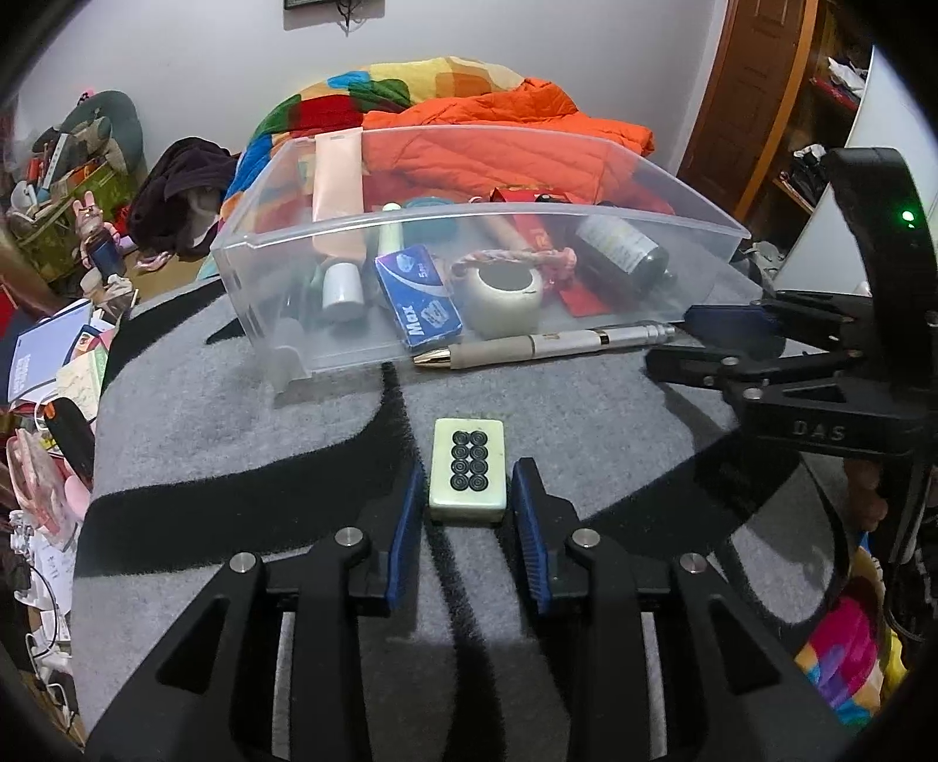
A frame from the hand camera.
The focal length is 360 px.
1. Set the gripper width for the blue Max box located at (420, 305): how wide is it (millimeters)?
22 mm.
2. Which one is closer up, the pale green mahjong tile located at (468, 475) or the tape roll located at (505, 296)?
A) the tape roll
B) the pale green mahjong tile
B) the pale green mahjong tile
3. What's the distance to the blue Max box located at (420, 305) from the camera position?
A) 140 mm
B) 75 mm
A) 140 mm
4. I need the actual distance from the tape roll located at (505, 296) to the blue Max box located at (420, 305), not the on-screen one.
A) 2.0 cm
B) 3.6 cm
B) 3.6 cm
